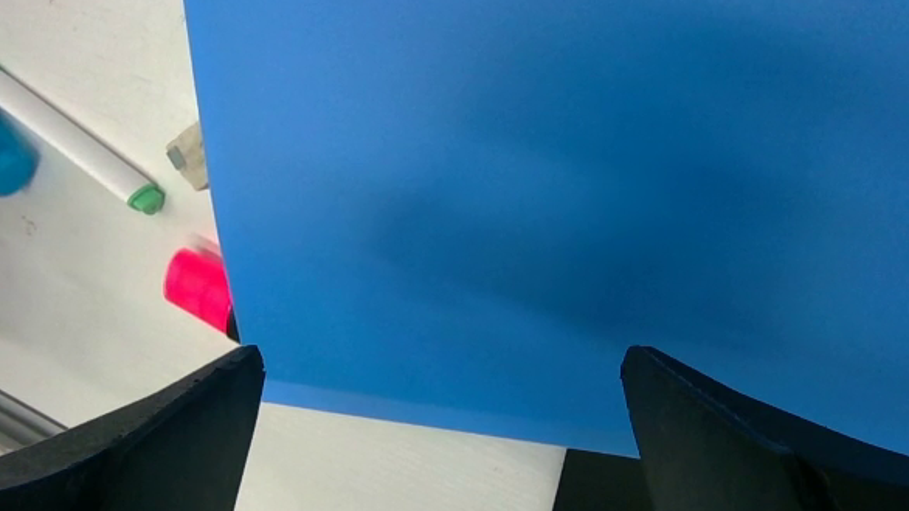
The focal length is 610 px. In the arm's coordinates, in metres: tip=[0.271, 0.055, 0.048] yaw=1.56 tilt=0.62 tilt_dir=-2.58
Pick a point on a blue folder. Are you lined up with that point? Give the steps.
Blue folder: pixel (528, 132)
Spot straight below the gripper: (496, 297)
Offset right in the image ≈ 0.009 m
Offset up in the image ≈ 0.050 m
Image right, in the arm's axes = (cos(yaw), sin(yaw)) = (cos(1.56), sin(1.56)) = (0.011, 1.000)
Image up, in the arm's axes = (-sin(yaw), cos(yaw)) = (-1.000, 0.011)
Move = offset right · image right + offset up · image up = 0.009 · (0.011, 1.000) + 0.050 · (-1.000, 0.011) = (-0.050, 0.010) m
New position = tip + move = (0.271, 0.055) + (-0.050, 0.010) = (0.221, 0.065) m
Distance to move = √((-0.050)² + 0.010²) = 0.051 m
Lined up (within 0.02 m)? 0.051 ≥ 0.02, so no
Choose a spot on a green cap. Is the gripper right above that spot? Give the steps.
Green cap: pixel (146, 201)
Spot straight below the gripper: (496, 297)
Offset right in the image ≈ -0.149 m
Offset up in the image ≈ 0.017 m
Image right, in the arm's axes = (cos(yaw), sin(yaw)) = (cos(1.56), sin(1.56)) = (0.011, 1.000)
Image up, in the arm's axes = (-sin(yaw), cos(yaw)) = (-1.000, 0.011)
Move = offset right · image right + offset up · image up = -0.149 · (0.011, 1.000) + 0.017 · (-1.000, 0.011) = (-0.019, -0.149) m
New position = tip + move = (0.271, 0.055) + (-0.019, -0.149) = (0.252, -0.094) m
Distance to move = √((-0.019)² + (-0.149)²) = 0.150 m
Lined up (within 0.02 m)? 0.150 ≥ 0.02, so no
